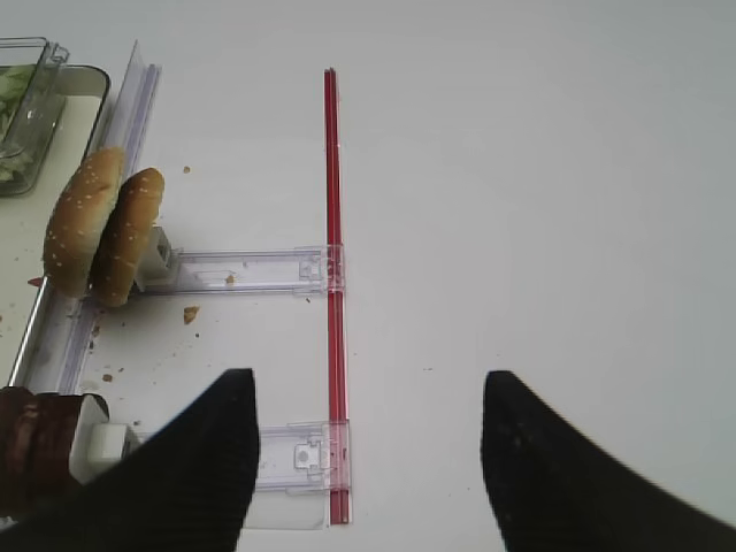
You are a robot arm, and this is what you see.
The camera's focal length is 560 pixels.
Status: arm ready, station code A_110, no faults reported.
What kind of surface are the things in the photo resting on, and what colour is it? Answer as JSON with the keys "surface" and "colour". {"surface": "smooth tabletop", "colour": "white or light grey"}
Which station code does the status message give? The station code is A_110.
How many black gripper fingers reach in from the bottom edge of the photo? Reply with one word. Two
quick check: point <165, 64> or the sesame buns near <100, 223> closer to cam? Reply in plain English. Going with the sesame buns near <100, 223>.
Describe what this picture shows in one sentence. Two black gripper fingers reach over a pale surface with clear plastic rails and a long red strip, with bun pieces and a clear container of lettuce at the left.
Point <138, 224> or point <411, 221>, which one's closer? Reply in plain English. Point <138, 224>, I think.
